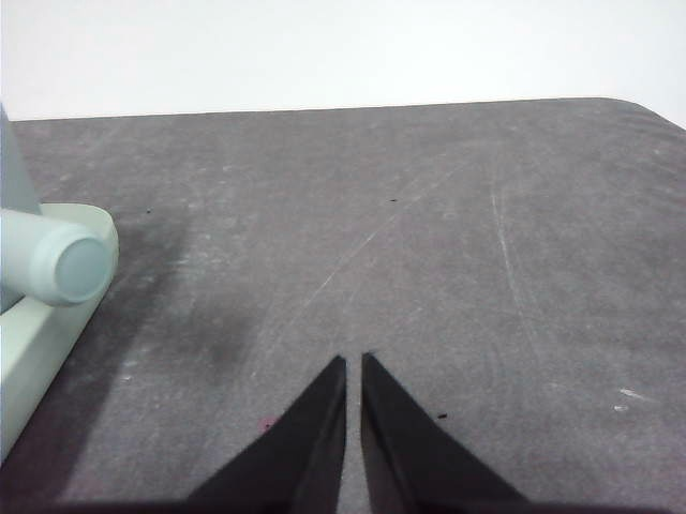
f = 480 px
Prompt: Work out how far the point at x=415, y=53 is from the camera's viewpoint. Report lengths in cm. No need to be exact.
Response: I'd estimate 67 cm.

Prompt: Q: distance between the point at x=415, y=53 and the point at x=303, y=245 (cm)? No need to be exact.
Response: I'd say 41 cm.

Prompt: Depth order question: does the point at x=303, y=245 come after the point at x=519, y=79 going away from the camera?
Response: No.

Prompt: Could you check which is nearer to the camera, the point at x=466, y=462 or the point at x=364, y=266?
Response: The point at x=466, y=462 is nearer.

